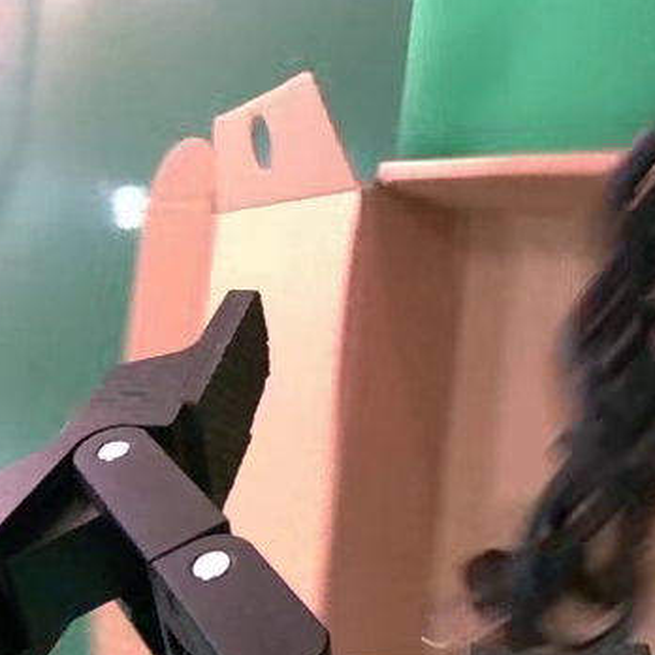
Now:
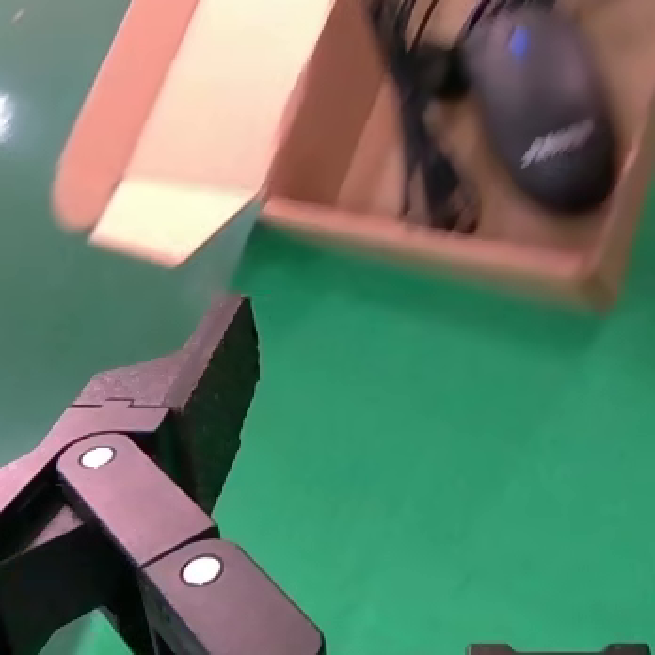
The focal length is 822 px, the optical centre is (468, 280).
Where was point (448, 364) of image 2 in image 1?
out of view
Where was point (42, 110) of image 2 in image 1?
hidden
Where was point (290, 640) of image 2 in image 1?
on the gripper
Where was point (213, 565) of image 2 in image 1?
on the gripper
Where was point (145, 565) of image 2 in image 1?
on the gripper
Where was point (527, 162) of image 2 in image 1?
out of view
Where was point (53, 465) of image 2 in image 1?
on the gripper
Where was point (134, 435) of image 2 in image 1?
on the gripper
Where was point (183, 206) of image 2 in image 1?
out of view
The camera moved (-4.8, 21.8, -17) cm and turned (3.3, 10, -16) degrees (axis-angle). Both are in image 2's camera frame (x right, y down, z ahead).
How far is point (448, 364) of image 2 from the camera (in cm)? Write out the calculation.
Match in image 1: out of view, so can't triangulate
Estimated depth ≈ 40.7 cm
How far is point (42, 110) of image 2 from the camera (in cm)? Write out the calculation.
Match in image 1: hidden, so can't triangulate
Estimated depth ≈ 60.6 cm
